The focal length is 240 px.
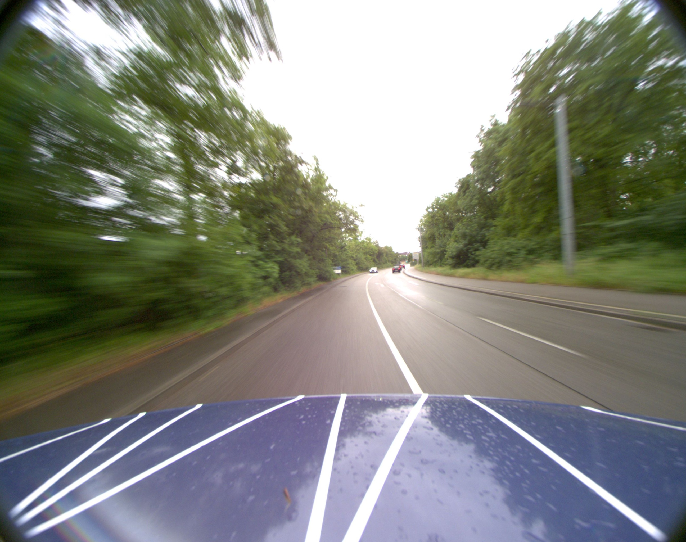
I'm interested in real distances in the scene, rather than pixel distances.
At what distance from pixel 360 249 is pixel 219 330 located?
209ft

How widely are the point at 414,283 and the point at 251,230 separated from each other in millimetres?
17486

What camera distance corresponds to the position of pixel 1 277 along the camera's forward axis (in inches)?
120

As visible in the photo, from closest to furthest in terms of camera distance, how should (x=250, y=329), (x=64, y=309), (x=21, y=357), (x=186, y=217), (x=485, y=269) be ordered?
(x=21, y=357) < (x=64, y=309) < (x=186, y=217) < (x=250, y=329) < (x=485, y=269)

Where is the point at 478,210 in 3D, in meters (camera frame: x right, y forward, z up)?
(20.35, 36.45, 9.51)

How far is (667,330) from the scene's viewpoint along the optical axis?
514 centimetres

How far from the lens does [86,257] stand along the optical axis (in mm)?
3515

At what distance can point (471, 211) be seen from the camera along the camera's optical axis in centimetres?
2893

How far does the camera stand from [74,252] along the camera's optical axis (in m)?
3.22

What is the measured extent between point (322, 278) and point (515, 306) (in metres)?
21.6

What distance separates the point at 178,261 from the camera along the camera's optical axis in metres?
5.72

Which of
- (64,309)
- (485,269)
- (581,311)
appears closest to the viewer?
(64,309)

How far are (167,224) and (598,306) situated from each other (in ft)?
40.9

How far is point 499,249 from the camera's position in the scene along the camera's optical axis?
67.9 ft

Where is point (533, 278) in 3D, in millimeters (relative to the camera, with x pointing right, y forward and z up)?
(10693, 13586, -237)

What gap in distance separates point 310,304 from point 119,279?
8.72 m

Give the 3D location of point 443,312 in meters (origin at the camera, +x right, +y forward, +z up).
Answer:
(3.79, 9.18, -1.49)

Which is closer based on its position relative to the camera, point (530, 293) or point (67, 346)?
point (67, 346)

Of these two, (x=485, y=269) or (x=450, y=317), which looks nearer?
(x=450, y=317)

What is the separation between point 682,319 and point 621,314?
999 mm

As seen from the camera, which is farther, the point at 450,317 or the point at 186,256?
the point at 450,317

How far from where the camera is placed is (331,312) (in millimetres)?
9745

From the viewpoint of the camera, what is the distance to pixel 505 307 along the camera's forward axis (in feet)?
30.6
